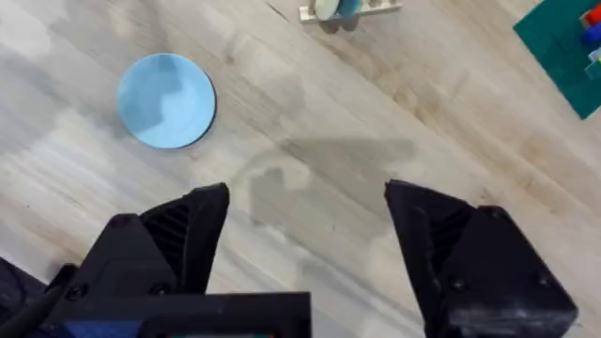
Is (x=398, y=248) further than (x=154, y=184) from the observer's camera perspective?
Yes

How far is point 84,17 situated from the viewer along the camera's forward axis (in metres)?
0.410

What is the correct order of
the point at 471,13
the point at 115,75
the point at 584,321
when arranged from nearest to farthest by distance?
1. the point at 115,75
2. the point at 471,13
3. the point at 584,321

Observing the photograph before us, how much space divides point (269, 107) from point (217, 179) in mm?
113

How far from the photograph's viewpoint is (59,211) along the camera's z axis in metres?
0.425

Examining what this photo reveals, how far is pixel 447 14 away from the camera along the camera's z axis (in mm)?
442

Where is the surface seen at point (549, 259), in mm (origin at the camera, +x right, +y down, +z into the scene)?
(343, 134, 480)

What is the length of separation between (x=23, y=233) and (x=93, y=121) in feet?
0.541

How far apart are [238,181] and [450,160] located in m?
0.281

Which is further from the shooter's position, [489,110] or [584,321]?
[584,321]

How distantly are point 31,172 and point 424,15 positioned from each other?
20.81 inches

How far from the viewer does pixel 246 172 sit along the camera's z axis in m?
0.439

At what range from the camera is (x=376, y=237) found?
1.504 ft

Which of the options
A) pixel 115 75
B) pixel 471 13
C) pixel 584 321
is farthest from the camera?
pixel 584 321

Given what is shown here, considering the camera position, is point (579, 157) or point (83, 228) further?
point (579, 157)

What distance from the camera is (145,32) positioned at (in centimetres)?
41.7

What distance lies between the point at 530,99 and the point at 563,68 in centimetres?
6.0

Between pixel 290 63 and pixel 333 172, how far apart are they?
5.88 inches

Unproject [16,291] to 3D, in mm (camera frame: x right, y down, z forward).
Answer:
(-387, 171, 460)

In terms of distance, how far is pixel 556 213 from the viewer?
0.475 meters

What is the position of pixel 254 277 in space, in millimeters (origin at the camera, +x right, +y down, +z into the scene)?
(-67, 149, 450)

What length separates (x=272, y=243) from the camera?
44.9 centimetres

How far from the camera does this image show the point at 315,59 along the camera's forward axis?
1.426 ft
